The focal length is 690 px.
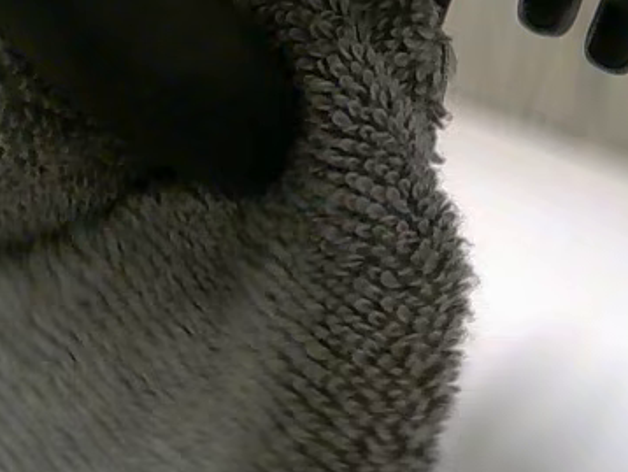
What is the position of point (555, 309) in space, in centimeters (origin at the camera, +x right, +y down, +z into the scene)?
(13.5, 4.1, 38.2)

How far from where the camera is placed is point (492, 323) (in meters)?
0.37

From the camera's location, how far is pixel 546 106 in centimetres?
65.0

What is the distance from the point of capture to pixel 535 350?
1.165 feet

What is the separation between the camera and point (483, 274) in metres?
0.40

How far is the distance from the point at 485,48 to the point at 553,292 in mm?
353

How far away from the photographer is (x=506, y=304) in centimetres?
38.2

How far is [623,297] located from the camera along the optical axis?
399mm

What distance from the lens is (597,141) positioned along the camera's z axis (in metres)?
0.63

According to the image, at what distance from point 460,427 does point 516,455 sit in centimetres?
2.7

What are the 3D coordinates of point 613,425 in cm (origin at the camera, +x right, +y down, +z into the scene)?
(13.9, 8.8, 31.8)

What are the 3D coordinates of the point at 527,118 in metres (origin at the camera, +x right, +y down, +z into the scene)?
(0.208, -0.115, 0.664)

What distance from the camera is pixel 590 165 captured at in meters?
0.58

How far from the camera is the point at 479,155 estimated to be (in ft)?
1.85

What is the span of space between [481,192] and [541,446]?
230mm
